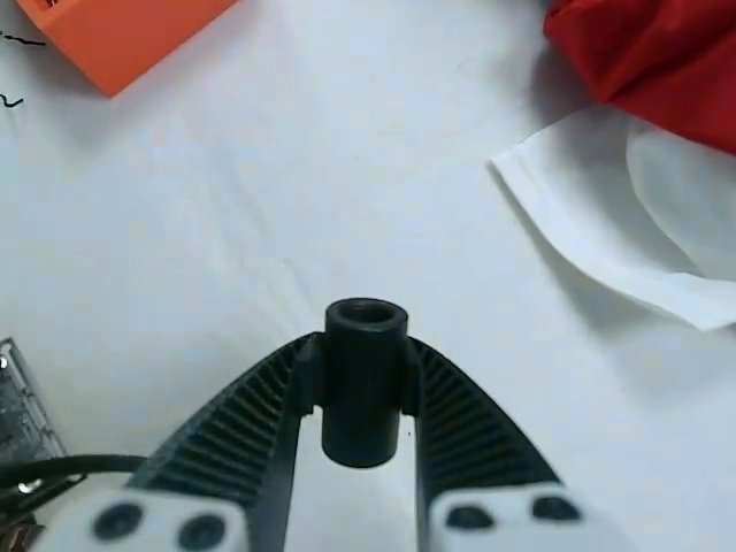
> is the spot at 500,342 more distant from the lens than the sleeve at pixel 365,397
Yes
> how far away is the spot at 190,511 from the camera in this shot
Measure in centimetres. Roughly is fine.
Roughly 8 centimetres.
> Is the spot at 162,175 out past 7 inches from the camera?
Yes
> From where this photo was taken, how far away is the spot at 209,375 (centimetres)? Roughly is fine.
Roughly 22 centimetres.
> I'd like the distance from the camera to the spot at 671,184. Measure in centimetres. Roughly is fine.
Close to 20 centimetres.
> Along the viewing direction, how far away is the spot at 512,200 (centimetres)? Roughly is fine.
Around 23 centimetres.
